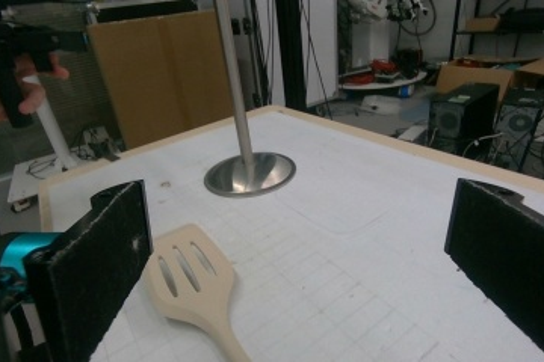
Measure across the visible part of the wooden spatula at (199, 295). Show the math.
True size ~ 6.8 cm
Endpoints: (154, 304), (230, 290)
Size in pixels = sqrt((230 - 154)**2 + (304 - 290)**2) = 77 px
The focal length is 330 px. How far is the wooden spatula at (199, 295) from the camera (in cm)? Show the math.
Distance = focal length * true size / size in pixels = 330 * 6.8 / 77 = 29.1 cm
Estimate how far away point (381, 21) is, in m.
3.114
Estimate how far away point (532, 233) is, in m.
0.062
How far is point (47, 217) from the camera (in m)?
0.496
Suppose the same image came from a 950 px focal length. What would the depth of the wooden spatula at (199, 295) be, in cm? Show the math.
Distance = focal length * true size / size in pixels = 950 * 6.8 / 77 = 83.9 cm
